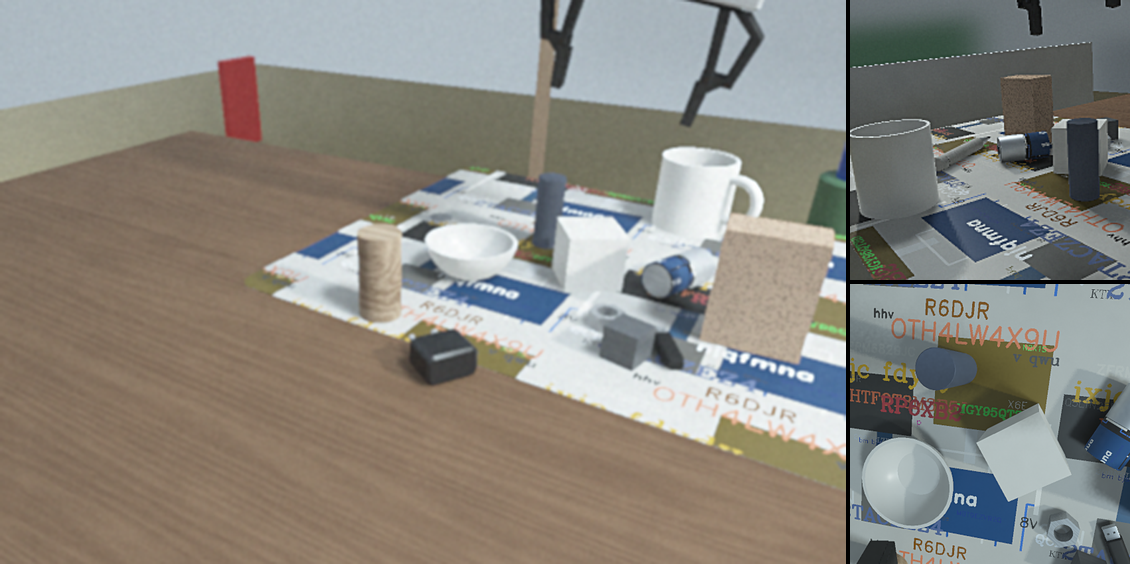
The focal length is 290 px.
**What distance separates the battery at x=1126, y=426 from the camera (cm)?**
21.7 cm

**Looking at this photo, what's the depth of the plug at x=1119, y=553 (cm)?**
25.9 cm

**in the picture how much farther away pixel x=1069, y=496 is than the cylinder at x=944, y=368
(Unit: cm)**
7.7 cm

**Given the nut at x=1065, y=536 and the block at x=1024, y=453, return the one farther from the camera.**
The nut

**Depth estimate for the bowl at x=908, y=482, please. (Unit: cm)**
28.4 cm

